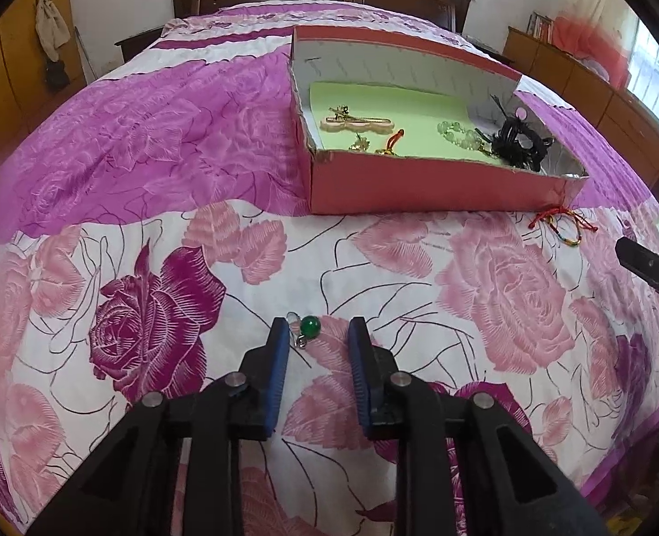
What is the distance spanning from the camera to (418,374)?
0.12 meters

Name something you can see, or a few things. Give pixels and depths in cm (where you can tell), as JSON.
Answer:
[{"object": "red cardboard box", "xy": [434, 189], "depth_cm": 15.5}, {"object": "pink clip", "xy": [357, 124], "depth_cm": 21.7}, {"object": "green bead earring", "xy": [309, 327], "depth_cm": 12.2}, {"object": "pale bead bracelet", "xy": [456, 133]}]

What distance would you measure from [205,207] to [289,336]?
3.55 inches

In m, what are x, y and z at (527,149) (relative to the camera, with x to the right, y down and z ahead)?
(0.206, -0.120, 0.211)

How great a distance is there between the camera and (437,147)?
8.71 inches

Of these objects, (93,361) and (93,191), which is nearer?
(93,361)

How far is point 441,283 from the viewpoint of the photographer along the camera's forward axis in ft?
0.48

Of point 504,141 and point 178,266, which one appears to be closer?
point 178,266

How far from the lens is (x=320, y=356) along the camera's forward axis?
0.390 feet

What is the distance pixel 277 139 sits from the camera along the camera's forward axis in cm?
19.9

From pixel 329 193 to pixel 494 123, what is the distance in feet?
0.97

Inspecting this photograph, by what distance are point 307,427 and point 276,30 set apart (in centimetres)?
92.4

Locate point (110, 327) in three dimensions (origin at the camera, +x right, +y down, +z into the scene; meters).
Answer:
(-0.115, 0.032, 0.109)

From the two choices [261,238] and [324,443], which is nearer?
[324,443]

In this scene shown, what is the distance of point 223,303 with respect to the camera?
12.1 cm

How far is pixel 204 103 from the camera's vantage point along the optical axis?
223 mm

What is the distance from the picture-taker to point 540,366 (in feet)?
0.40

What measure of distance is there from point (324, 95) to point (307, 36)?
66 mm
